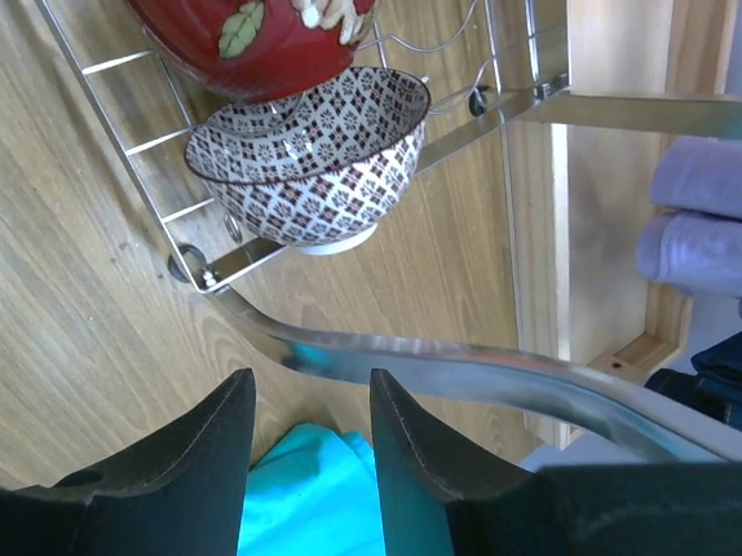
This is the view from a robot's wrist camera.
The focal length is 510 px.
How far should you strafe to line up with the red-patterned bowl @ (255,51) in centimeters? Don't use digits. Two centimetres to the left
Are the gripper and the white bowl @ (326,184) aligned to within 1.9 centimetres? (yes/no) Yes
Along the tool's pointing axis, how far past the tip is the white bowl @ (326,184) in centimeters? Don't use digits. Eight centimetres
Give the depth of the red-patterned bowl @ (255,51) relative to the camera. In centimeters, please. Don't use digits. Eighteen centimetres
